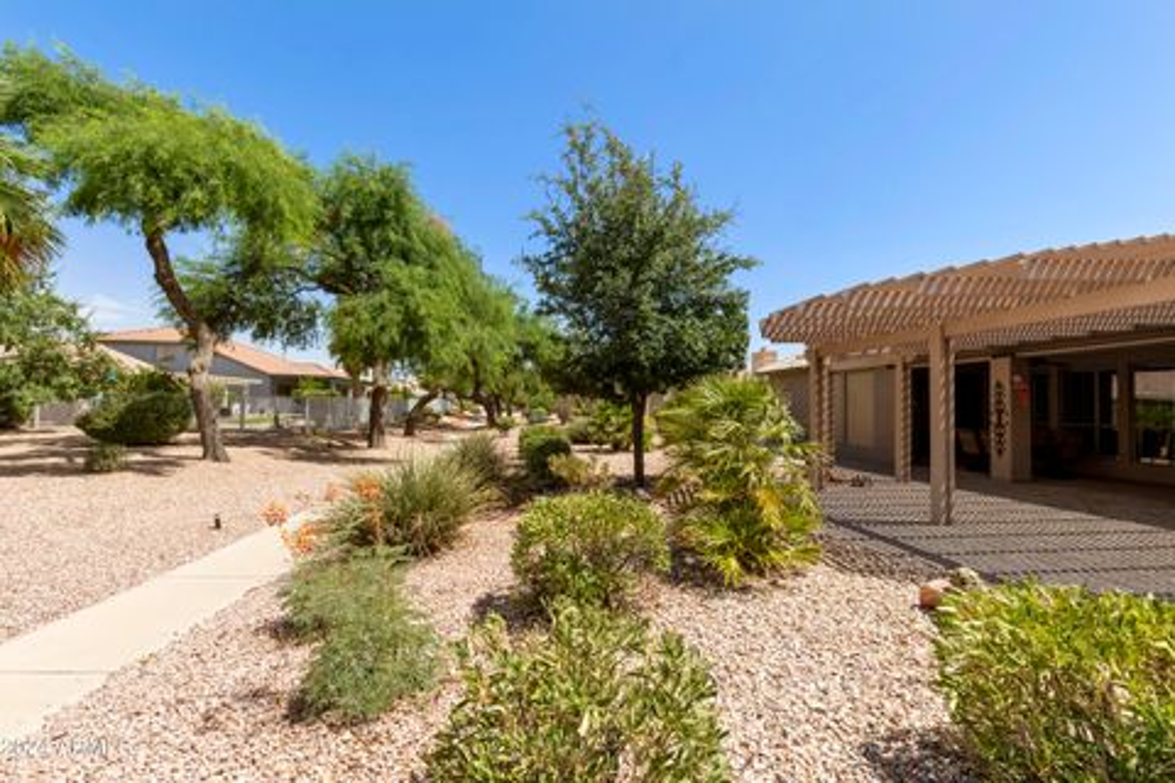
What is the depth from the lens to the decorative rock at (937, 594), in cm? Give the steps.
Edge pixels: (918, 588), (952, 588)
Physical size parallel to the image plane ≈ 27.8 cm
Size in pixels = 952 - 918 = 34 px
Focal length ≈ 600 px
Distance = focal length × physical size / size in pixels = 600 × 27.8 / 34 = 490.6 cm
